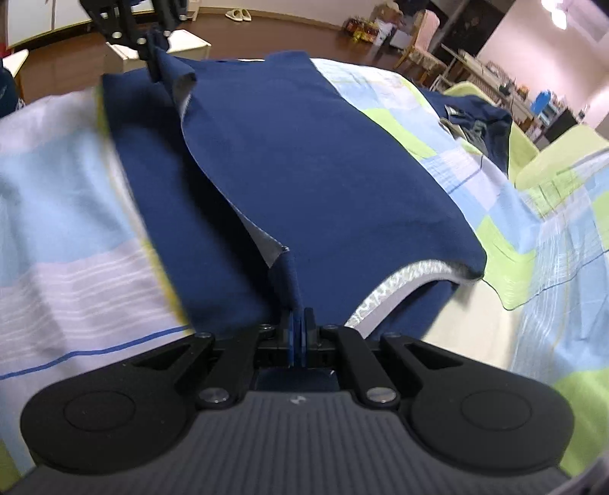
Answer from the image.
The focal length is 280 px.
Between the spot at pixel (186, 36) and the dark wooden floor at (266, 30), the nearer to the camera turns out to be the spot at pixel (186, 36).
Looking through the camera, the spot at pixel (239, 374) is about 6.7 centimetres away.
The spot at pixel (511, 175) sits 94.7 centimetres from the camera.
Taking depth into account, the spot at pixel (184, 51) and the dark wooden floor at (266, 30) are 217.1 centimetres apart.
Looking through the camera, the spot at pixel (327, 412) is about 5.4 centimetres away.
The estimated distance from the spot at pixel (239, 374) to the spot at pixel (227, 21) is 316.8 centimetres.
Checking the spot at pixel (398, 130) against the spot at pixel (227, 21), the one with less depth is the spot at pixel (398, 130).
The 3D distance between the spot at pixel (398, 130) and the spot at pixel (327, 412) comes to 55.3 centimetres.
